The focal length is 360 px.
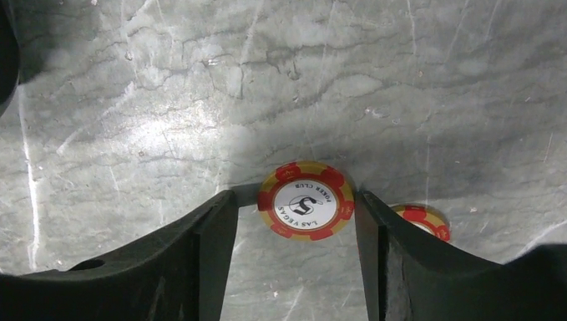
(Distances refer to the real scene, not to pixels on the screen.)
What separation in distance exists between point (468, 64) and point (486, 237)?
83mm

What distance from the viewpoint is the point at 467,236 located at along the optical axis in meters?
0.157

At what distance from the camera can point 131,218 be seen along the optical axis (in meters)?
0.165

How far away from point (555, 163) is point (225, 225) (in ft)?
0.424

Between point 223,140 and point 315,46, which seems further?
point 223,140

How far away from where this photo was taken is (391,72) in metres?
0.121

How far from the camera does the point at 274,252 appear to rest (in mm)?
170

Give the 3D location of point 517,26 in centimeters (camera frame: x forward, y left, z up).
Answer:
(11.0, -7.5, 4.3)

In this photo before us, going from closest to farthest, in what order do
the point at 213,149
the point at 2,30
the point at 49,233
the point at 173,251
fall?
the point at 173,251, the point at 2,30, the point at 213,149, the point at 49,233

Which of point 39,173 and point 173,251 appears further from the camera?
point 39,173

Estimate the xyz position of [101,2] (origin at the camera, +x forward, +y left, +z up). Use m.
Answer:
(0.117, 0.057, 0.050)

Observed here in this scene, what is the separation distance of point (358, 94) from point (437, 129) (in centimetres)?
3.4

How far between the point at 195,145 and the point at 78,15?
5.7 centimetres

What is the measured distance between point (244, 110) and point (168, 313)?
0.074m

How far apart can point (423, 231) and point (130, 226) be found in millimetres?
128

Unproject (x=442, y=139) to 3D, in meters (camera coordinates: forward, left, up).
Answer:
(0.132, -0.060, 0.008)

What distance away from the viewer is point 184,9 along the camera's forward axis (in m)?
0.116

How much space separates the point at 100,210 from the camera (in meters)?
0.163

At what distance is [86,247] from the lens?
17.6 cm

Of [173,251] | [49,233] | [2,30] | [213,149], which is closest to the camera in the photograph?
[173,251]

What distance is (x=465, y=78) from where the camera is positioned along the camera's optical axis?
120 millimetres

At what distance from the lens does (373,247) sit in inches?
3.95
